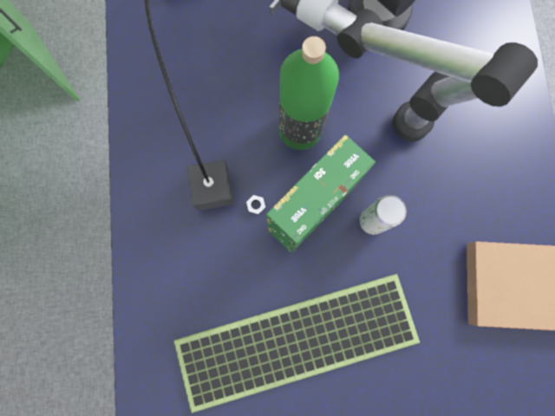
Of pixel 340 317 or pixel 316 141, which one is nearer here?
pixel 340 317

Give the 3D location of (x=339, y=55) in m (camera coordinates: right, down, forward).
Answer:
(0.130, -0.321, 0.899)

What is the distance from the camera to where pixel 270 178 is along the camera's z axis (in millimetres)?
855

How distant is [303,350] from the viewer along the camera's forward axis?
0.784 m

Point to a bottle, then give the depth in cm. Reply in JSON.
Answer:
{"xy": [306, 94], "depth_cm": 62.3}

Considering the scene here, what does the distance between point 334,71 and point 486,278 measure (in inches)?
18.55

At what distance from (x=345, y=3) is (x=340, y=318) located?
657 millimetres

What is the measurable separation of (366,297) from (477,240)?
249 mm

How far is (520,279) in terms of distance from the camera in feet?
2.574

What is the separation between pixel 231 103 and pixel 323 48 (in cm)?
35.1

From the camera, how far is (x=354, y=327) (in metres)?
0.791

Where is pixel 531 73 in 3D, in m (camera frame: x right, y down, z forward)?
(0.340, -0.181, 0.576)

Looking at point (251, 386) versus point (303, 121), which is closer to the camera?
point (303, 121)

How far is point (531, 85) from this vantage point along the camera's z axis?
0.890 metres

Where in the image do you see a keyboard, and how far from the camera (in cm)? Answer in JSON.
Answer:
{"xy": [295, 342], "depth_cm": 78.9}

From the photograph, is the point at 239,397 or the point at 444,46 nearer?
the point at 444,46

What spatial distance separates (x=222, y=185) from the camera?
78.9 cm

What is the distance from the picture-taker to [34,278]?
5.725 ft

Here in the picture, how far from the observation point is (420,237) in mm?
837
